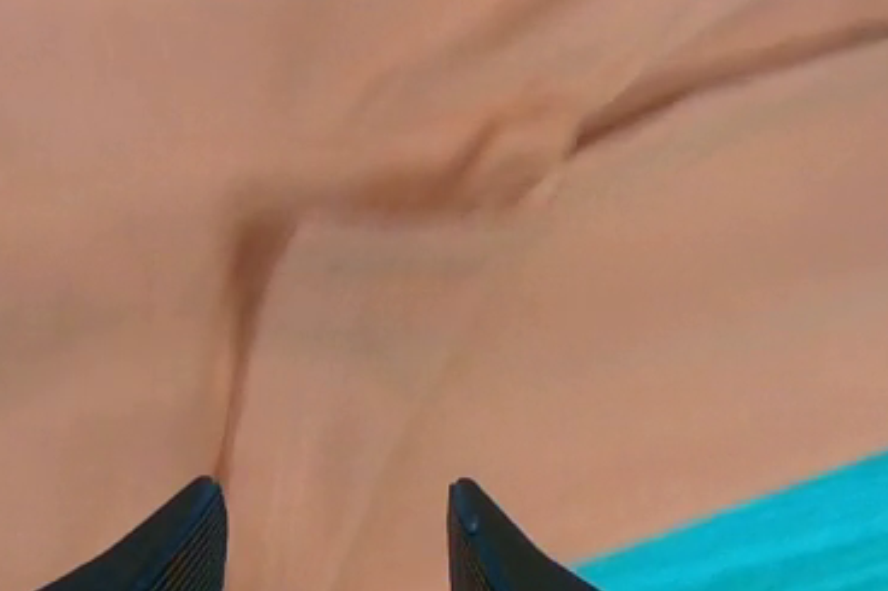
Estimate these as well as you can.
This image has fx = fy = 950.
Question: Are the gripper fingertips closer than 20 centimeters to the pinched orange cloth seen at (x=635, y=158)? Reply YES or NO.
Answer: YES

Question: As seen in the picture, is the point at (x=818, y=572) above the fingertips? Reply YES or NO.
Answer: NO

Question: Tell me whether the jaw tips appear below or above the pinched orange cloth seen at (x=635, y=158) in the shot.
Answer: below

